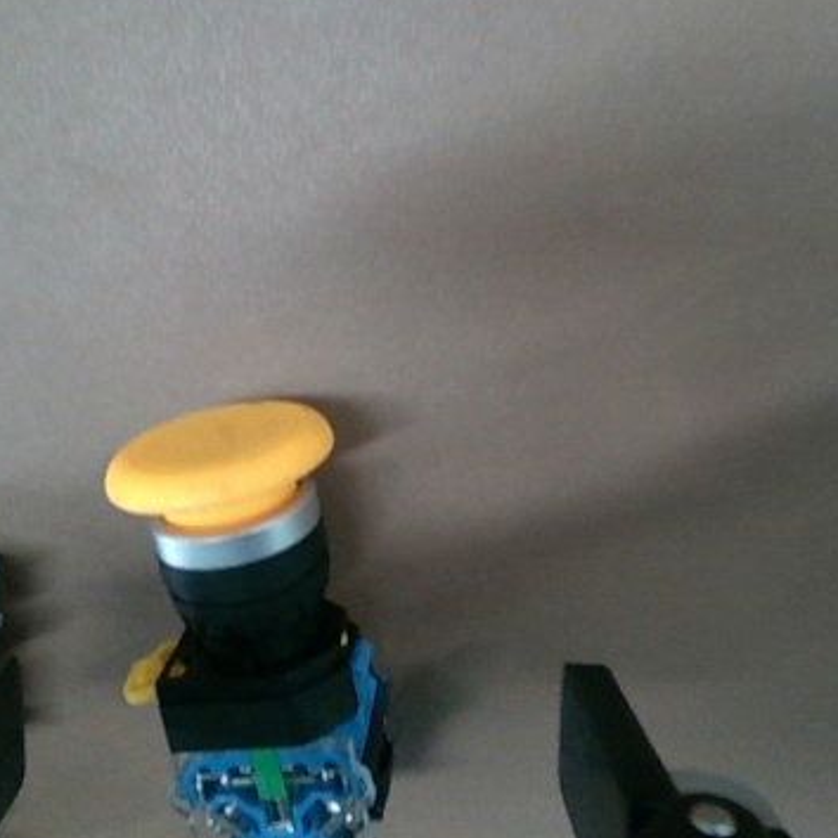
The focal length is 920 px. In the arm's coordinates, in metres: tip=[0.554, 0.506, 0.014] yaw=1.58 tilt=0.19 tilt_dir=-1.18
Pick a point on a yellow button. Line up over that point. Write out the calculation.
Yellow button: pixel (240, 619)
Going straight down, the gripper lands at: (300, 682)
Error right in the picture ≈ -0.007 m
Error up in the picture ≈ 0.018 m
Picture right, in the arm's axes = (cos(yaw), sin(yaw)) = (cos(1.58), sin(1.58)) = (-0.009, 1.000)
Picture up, in the arm's axes = (-sin(yaw), cos(yaw)) = (-1.000, -0.009)
Move = error right × picture right + error up × picture up = -0.007 × (-0.009, 1.000) + 0.018 × (-1.000, -0.009) = (-0.018, -0.007) m
Target = tip + move = (0.554, 0.506) + (-0.018, -0.007) = (0.536, 0.499) m
Length of the move = √((-0.018)² + (-0.007)²) = 0.019 m
Lined up before moving (within 0.02 m)? 0.019 < 0.02, so yes
